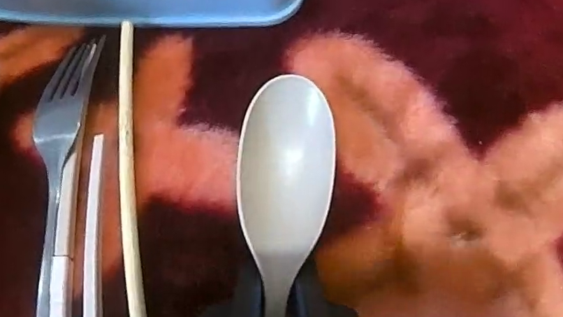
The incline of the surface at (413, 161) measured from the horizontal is 0 deg.
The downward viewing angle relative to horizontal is 65 deg.
